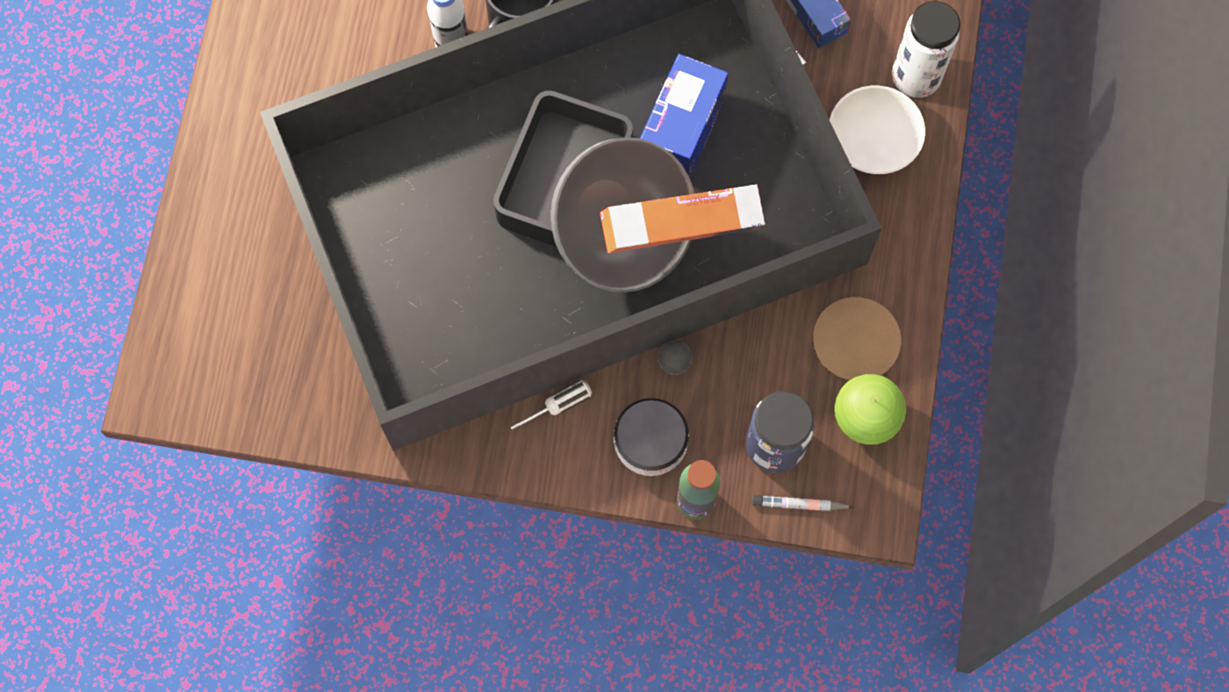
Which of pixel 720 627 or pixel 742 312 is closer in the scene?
pixel 742 312

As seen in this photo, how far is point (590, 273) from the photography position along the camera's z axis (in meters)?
2.082

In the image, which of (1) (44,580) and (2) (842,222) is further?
(1) (44,580)

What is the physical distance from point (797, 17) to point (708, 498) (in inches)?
25.49

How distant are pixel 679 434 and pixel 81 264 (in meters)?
1.238

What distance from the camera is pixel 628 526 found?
2.740 metres

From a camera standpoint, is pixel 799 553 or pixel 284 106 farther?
pixel 799 553

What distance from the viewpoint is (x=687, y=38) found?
2241mm

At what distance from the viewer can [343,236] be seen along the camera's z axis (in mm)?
2165

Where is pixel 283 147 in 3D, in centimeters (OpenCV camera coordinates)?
(-37.7, -22.6, 207.2)

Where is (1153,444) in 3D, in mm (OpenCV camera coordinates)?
(516, 95, 1740)

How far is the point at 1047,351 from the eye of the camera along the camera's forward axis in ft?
7.730

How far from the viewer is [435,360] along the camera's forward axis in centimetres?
212.0

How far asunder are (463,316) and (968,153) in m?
1.115

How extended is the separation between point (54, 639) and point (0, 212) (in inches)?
27.23

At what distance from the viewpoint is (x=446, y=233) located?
216.6cm

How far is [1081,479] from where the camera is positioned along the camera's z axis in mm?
2032

